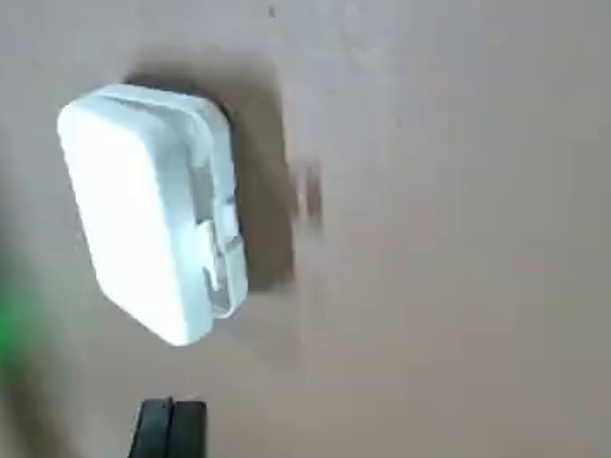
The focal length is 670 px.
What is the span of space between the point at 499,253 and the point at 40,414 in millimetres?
457

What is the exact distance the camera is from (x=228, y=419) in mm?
390

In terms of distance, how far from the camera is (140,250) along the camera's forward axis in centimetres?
27.9

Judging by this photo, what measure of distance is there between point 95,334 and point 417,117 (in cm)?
28.6

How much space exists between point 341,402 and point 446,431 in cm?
5.1

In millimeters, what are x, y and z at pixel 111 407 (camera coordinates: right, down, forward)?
(-139, 128, 469)

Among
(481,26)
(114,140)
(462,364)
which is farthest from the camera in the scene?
(462,364)

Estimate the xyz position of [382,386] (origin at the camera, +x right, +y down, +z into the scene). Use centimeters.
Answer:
(3.3, 7.0, 30.6)

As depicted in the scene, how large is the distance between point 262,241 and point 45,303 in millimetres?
220

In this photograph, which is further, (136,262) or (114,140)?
(136,262)

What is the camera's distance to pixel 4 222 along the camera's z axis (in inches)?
16.46

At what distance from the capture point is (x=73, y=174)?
285 mm

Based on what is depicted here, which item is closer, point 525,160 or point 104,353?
point 525,160

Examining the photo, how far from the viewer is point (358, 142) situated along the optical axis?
246 mm

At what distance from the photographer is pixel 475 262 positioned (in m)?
0.247

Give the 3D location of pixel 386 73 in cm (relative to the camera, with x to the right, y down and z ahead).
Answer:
(2.6, -5.2, 22.6)

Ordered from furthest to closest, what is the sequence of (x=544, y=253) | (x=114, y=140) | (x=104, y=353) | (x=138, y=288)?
(x=104, y=353), (x=138, y=288), (x=114, y=140), (x=544, y=253)

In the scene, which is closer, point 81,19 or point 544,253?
point 544,253

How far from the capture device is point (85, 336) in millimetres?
436

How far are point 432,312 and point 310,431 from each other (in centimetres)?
12.1

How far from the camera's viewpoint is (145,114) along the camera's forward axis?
0.255m

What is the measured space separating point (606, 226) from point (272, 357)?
0.176 m

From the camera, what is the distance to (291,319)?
31.6cm
